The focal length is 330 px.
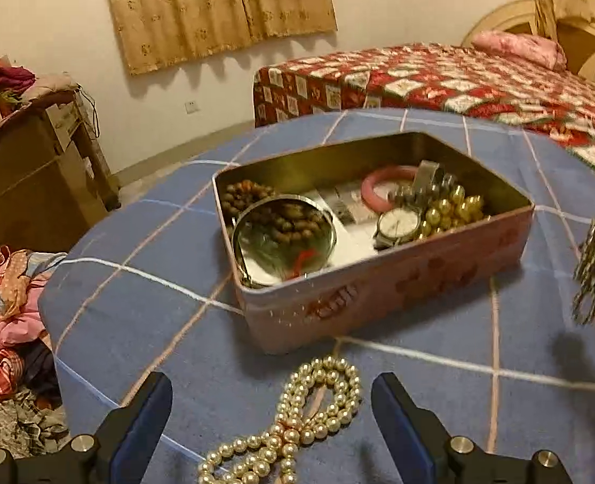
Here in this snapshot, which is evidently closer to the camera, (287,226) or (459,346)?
(459,346)

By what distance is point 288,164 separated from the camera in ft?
0.90

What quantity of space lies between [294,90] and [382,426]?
120.6 centimetres

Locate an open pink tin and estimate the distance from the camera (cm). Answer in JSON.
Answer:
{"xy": [373, 295], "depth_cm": 16.5}

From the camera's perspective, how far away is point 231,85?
2.11m

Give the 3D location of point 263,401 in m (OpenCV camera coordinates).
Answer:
(-0.016, 0.077, 0.145)

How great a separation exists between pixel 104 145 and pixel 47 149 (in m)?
1.24

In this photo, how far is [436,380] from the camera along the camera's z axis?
0.14 meters

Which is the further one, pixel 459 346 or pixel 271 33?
pixel 271 33

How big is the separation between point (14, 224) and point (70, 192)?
0.809 ft

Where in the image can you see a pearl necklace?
(298, 435)

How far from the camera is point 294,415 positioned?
0.14 m

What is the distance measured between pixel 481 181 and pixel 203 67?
7.221 ft

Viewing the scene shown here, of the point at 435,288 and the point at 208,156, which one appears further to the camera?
the point at 208,156

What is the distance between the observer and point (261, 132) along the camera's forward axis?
0.44 m

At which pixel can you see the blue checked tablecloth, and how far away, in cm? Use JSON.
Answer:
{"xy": [506, 349], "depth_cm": 15.0}

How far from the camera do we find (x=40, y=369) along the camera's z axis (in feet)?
2.27

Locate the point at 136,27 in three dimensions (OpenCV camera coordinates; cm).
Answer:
(-93.2, -137.4, 153.2)

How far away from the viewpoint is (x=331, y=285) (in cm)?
15.2

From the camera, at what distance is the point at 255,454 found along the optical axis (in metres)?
0.12
